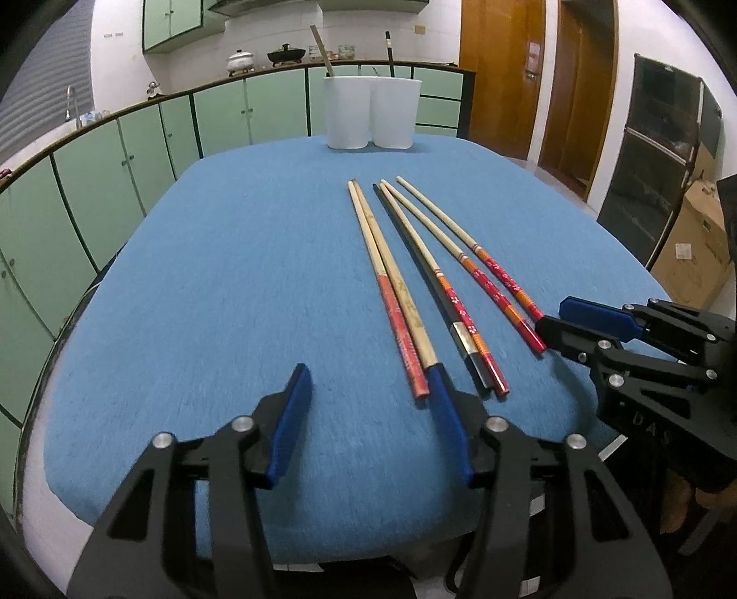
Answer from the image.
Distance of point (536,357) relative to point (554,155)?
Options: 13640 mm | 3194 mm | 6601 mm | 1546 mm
3194 mm
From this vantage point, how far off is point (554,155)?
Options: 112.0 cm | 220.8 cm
220.8 cm
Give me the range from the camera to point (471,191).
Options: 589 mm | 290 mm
290 mm
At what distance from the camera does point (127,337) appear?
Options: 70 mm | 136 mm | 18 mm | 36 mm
136 mm
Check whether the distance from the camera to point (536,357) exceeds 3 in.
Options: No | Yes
Yes
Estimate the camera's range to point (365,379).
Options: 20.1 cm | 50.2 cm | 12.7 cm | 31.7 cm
12.7 cm
